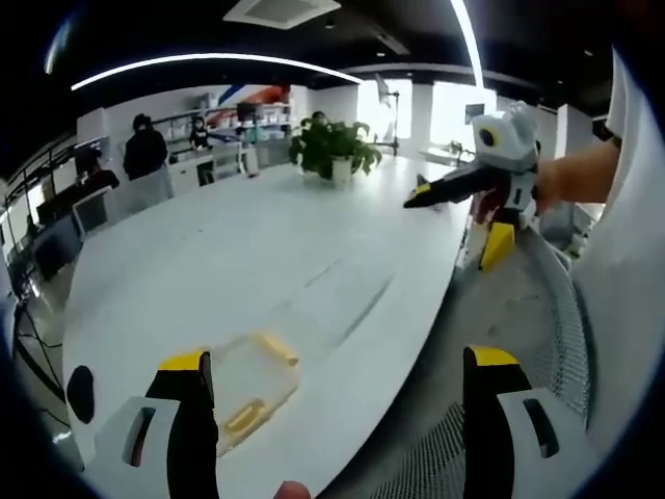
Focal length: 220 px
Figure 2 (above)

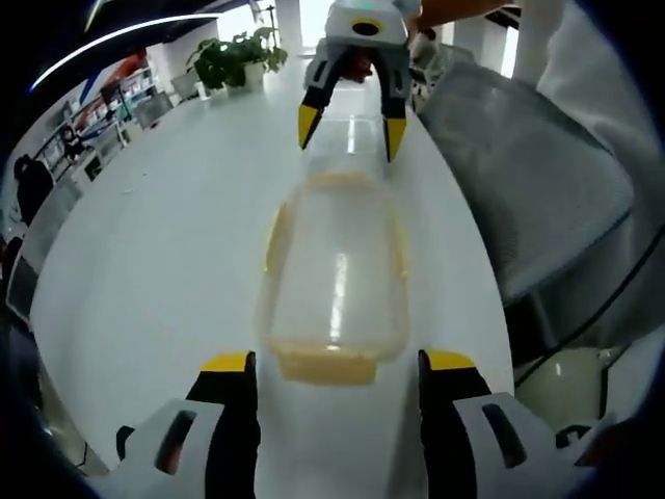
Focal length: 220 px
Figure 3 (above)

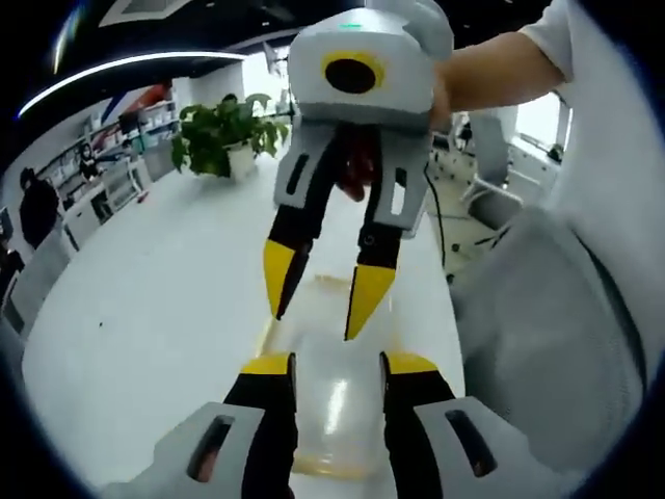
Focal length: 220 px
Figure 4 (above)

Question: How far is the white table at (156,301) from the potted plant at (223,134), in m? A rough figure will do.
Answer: 0.45 m

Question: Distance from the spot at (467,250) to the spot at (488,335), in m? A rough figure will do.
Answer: 1.42 m

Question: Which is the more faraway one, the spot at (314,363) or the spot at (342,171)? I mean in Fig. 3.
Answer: the spot at (342,171)

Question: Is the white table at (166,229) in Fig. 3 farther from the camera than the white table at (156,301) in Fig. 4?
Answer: no

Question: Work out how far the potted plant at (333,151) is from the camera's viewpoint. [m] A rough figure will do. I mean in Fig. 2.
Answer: 0.78 m

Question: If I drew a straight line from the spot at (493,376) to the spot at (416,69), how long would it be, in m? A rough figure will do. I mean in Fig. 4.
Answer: 0.29 m

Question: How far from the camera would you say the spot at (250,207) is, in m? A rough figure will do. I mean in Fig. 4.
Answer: 0.49 m

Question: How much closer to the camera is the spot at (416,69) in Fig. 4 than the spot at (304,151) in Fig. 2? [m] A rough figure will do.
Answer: 0.73 m

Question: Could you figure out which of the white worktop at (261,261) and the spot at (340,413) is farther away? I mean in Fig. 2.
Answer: the white worktop at (261,261)

